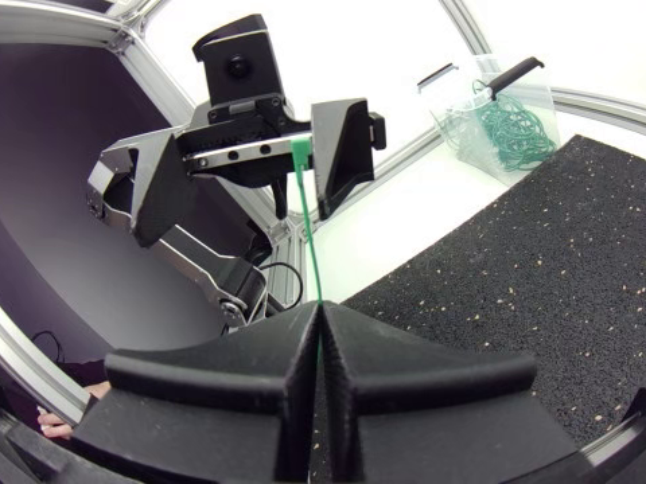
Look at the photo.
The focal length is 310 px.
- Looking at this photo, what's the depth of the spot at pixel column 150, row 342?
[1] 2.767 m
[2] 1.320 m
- 2
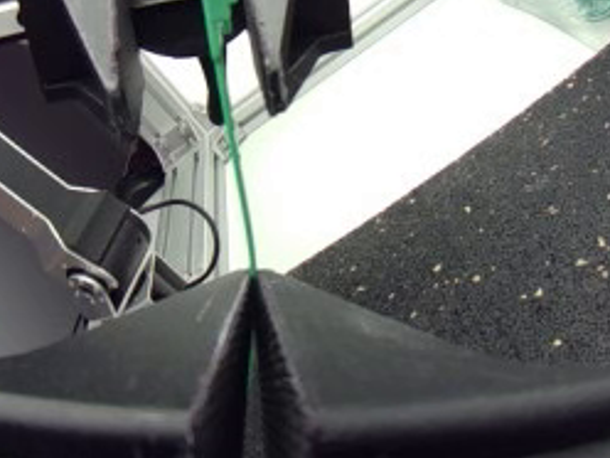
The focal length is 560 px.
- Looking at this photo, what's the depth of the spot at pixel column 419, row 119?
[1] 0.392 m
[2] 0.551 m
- 2
